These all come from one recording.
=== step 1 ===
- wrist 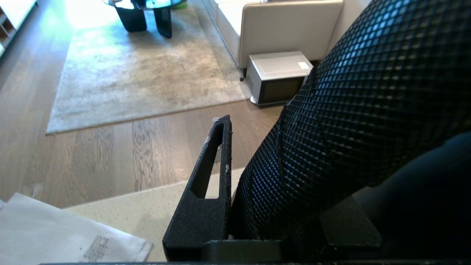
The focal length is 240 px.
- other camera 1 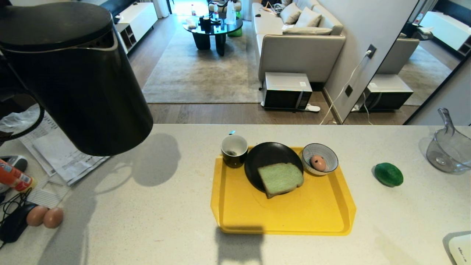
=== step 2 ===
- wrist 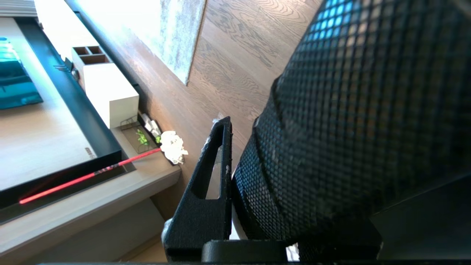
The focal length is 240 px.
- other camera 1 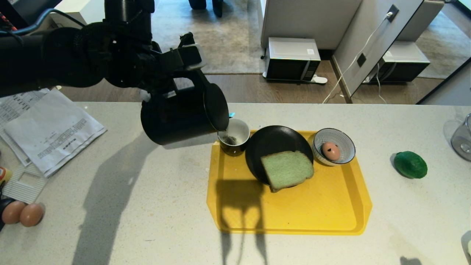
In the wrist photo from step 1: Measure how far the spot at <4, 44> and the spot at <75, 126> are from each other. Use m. 1.36
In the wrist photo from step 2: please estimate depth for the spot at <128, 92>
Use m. 2.59
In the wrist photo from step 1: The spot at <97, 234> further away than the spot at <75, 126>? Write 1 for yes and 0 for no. 0
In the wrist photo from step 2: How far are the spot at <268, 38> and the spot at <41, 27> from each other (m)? 3.78
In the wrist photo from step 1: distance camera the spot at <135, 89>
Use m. 2.12
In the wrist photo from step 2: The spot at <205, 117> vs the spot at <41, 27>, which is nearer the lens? spot at <205, 117>
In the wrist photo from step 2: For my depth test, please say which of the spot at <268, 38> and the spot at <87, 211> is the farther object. spot at <87, 211>
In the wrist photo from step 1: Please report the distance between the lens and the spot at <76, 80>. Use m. 2.18
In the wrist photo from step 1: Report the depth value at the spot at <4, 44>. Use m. 2.30
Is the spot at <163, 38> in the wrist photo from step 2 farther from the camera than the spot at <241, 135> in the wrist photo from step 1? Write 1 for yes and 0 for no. 1
